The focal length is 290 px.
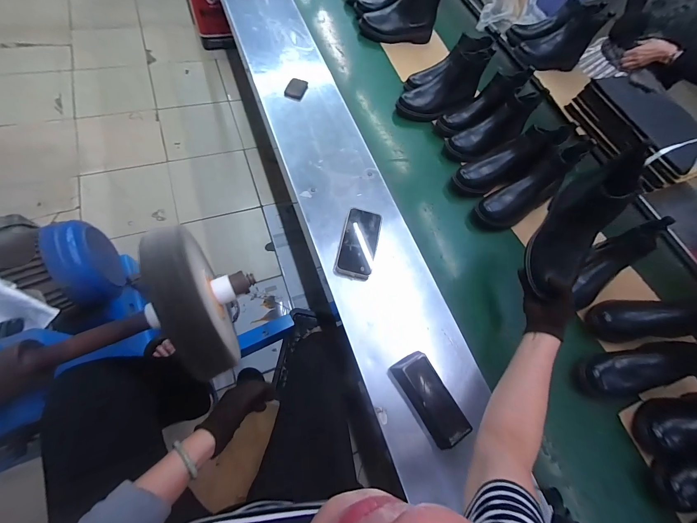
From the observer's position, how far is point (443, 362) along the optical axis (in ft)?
1.913

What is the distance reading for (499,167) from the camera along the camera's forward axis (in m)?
0.758

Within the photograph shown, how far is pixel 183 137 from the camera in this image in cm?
163.6

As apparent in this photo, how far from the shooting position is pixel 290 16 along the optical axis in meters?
0.995

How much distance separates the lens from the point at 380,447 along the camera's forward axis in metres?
0.519

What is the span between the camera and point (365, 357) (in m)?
0.574

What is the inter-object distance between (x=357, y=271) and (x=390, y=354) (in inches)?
7.12

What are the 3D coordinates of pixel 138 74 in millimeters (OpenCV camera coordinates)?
(-1293, -1150, 1807)

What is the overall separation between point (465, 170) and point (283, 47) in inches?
27.07

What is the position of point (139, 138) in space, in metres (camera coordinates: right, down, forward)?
(-1.139, -0.668, 1.595)

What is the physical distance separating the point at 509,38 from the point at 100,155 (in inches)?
77.20

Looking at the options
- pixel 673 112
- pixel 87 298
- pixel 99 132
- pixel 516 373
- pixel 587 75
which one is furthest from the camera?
pixel 99 132

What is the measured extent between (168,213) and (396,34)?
1.264 metres

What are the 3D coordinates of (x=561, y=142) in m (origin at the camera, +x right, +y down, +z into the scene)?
(0.520, -0.290, 0.715)

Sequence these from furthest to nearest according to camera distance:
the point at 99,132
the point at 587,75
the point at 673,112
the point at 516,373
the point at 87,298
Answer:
1. the point at 99,132
2. the point at 587,75
3. the point at 673,112
4. the point at 87,298
5. the point at 516,373

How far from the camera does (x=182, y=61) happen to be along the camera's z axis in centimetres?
189.7

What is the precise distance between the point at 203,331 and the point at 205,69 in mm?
2156

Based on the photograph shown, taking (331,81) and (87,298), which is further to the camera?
(331,81)

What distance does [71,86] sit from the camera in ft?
5.490

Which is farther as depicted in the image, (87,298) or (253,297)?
(253,297)

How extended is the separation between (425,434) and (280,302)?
0.944 meters

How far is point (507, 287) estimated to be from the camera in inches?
25.69

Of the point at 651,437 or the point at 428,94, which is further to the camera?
the point at 428,94
